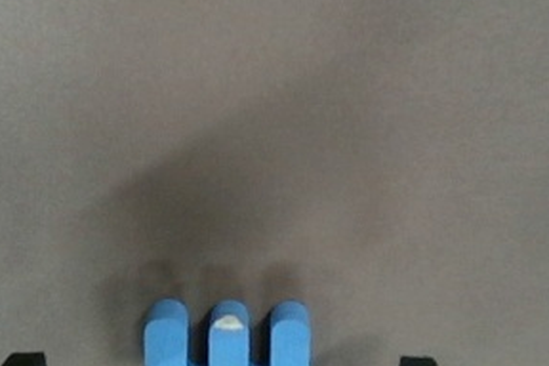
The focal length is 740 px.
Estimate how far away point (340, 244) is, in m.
0.16
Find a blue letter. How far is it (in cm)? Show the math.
Pixel: (227, 357)
Endpoints: (143, 356), (311, 356)
Apparent size = 311 − 143 = 168 px
Physical size ≈ 3.7 cm
Distance = focal length × physical size / apparent size = 740 × 3.7 / 168 = 16.3 cm
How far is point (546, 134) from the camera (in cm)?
15.7
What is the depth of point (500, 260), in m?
0.17
